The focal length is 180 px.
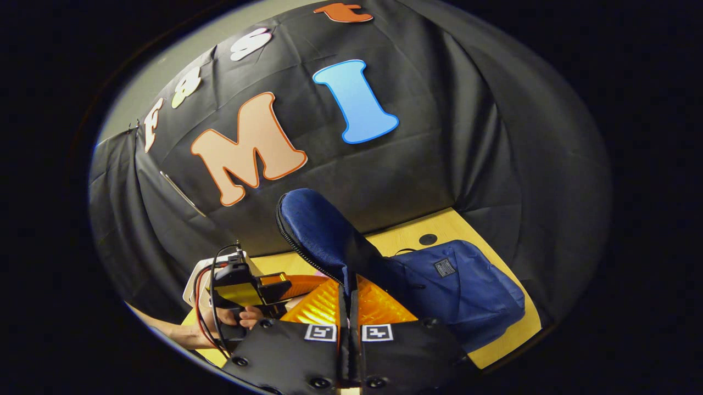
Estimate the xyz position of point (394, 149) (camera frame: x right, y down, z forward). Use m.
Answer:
(0.113, -0.161, 0.444)

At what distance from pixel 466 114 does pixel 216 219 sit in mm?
1015

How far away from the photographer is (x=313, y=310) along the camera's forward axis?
85 mm

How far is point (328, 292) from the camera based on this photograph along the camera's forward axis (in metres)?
0.107

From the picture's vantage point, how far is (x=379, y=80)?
0.360 meters

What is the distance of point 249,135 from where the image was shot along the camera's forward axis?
1.394 feet

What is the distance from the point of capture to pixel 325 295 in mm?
103

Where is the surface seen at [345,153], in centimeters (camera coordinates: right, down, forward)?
(-1.7, -14.8, 45.6)

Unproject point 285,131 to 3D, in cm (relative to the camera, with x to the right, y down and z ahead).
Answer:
(-18.4, -22.4, 42.7)

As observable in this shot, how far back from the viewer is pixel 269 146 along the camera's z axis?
1.462 feet

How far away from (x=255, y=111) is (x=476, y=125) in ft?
2.134

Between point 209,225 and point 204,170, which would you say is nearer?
point 204,170

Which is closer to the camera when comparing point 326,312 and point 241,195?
point 326,312

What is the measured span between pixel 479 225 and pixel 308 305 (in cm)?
64.9

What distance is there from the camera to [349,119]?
41.1 cm

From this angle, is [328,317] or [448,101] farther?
[448,101]

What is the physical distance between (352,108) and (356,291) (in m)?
0.453

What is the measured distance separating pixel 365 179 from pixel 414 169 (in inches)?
5.74

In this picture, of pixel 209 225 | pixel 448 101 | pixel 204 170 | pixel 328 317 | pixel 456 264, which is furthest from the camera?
pixel 209 225

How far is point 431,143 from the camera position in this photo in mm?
428

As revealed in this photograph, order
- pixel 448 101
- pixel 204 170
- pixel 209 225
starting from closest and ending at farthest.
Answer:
pixel 448 101
pixel 204 170
pixel 209 225

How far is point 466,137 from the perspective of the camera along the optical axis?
397 millimetres

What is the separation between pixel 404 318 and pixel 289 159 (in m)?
0.491
